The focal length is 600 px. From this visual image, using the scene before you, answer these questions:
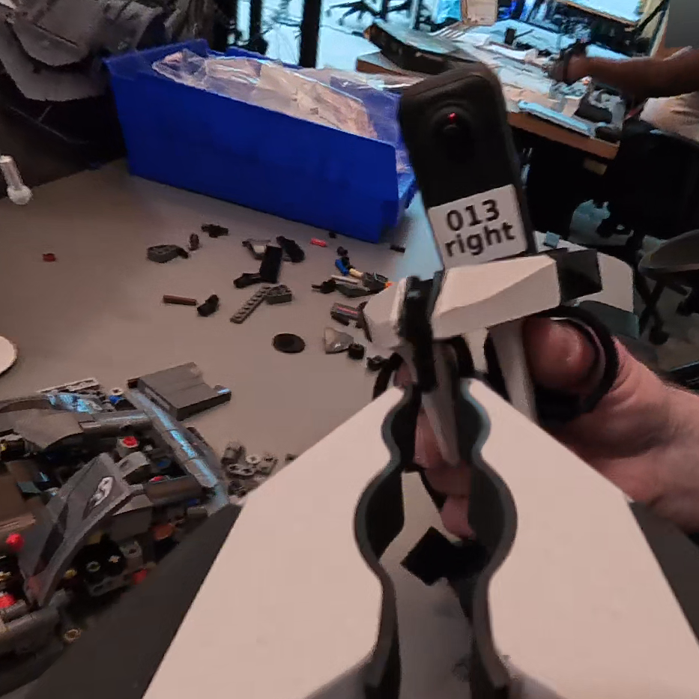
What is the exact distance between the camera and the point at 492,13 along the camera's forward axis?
7.491 feet

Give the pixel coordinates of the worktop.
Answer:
(124, 291)

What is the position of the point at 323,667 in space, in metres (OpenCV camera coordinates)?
(-0.003, 0.037, 0.066)

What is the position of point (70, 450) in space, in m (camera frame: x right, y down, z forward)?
(-0.125, 0.052, 0.300)

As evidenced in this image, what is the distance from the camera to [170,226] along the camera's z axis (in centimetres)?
61.9

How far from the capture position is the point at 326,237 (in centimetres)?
66.2

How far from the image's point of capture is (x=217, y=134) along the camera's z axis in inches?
25.59

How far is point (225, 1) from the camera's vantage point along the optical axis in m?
3.142

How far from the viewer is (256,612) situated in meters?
0.074

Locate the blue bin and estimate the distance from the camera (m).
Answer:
(257,154), 0.649 m

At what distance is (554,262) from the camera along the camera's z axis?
0.590ft

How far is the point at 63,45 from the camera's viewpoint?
24.79 inches
